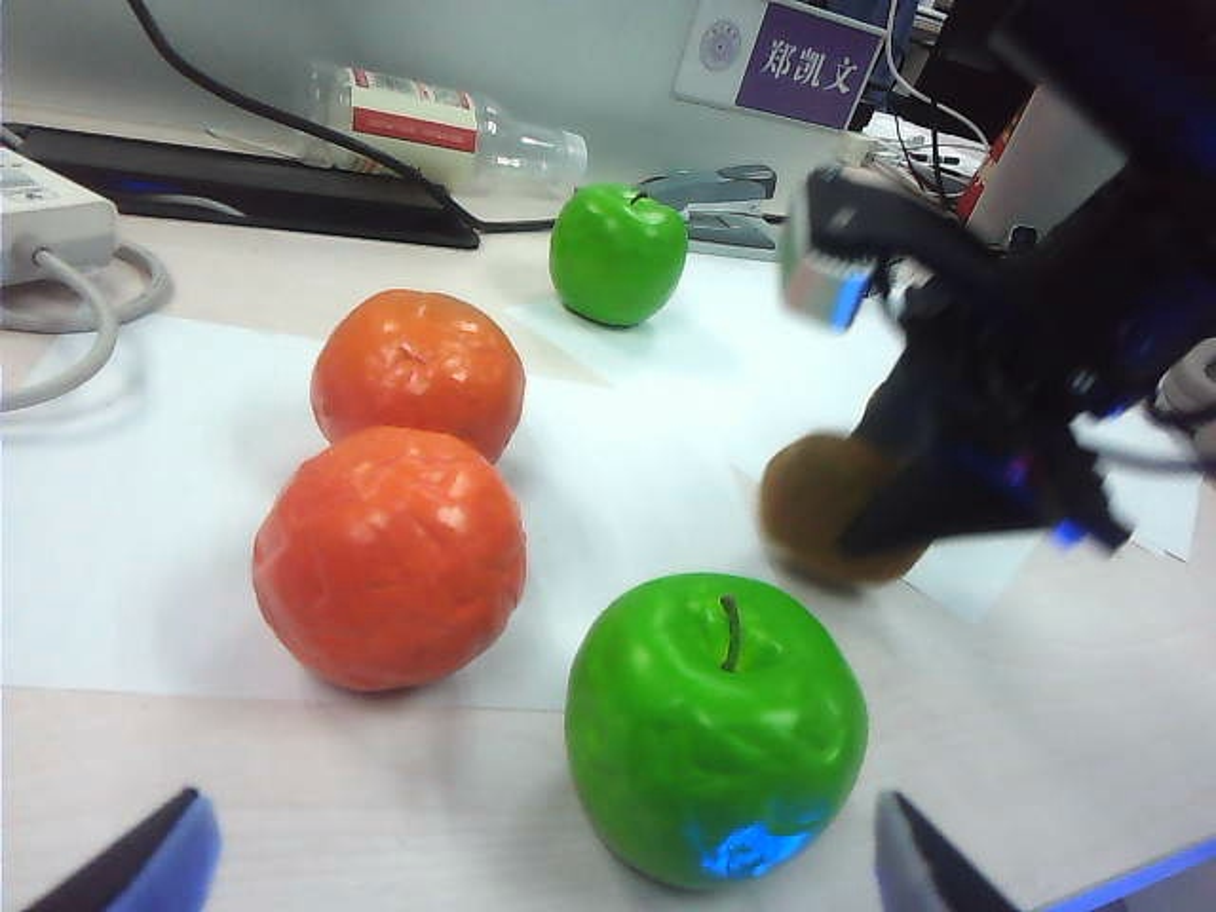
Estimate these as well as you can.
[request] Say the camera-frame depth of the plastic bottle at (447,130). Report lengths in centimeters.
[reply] ~58.3 cm
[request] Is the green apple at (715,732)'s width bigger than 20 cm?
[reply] No
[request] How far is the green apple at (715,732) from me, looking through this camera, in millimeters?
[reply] ~203 mm
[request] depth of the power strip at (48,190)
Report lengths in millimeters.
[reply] ~369 mm
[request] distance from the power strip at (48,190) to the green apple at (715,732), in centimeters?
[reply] ~36.1 cm
